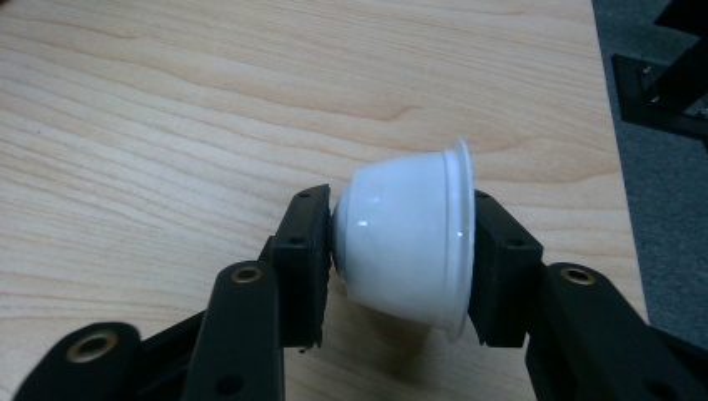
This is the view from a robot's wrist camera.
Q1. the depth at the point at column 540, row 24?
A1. About 8.0 in from the camera.

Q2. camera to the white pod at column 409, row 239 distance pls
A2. It's 3.1 in away.

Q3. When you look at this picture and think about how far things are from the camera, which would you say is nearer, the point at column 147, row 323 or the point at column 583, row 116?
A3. That's the point at column 147, row 323.

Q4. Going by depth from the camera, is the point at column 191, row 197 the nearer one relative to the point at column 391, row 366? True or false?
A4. false

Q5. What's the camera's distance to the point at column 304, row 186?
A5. Approximately 5.3 in.

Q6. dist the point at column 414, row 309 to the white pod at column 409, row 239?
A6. It's about 0.6 in.

